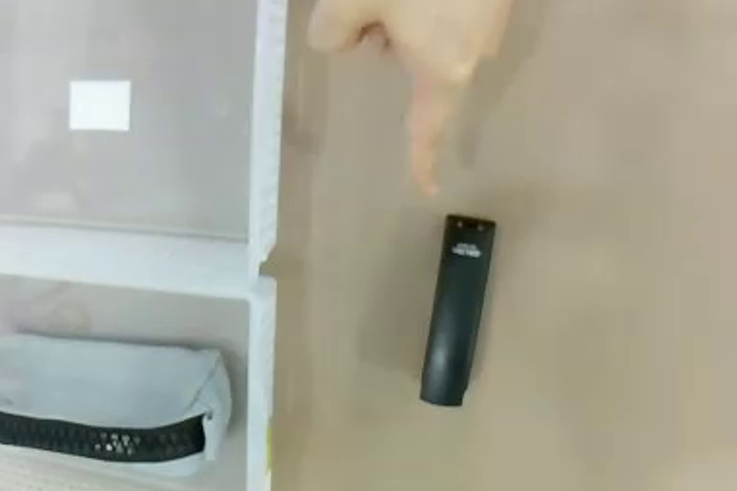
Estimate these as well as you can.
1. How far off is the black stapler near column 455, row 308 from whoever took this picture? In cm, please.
Estimated at 41.8 centimeters.
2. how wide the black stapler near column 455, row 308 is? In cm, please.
My estimate is 3.1 centimeters.
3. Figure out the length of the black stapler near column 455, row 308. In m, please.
Roughly 0.117 meters.
